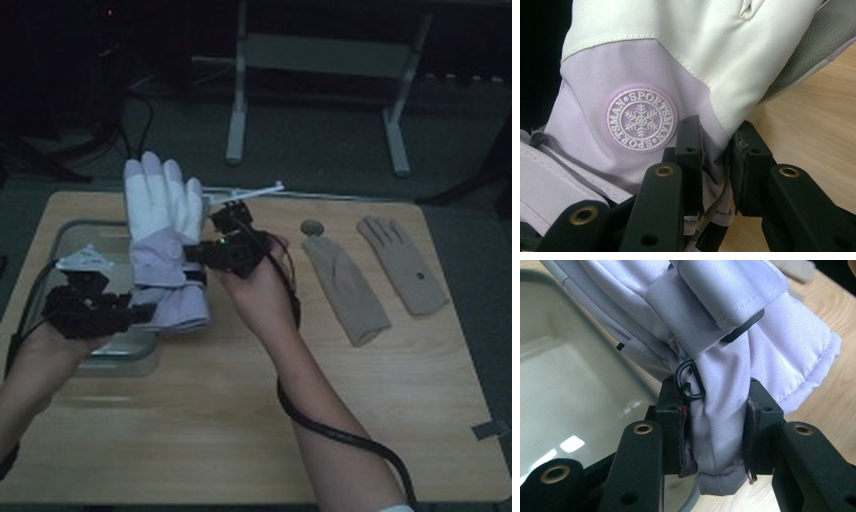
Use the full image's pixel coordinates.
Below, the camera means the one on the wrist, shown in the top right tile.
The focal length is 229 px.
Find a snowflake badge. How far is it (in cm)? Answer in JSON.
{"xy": [641, 121], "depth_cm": 9.2}
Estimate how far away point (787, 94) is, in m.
0.32
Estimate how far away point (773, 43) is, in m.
0.08
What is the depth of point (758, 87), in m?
0.09
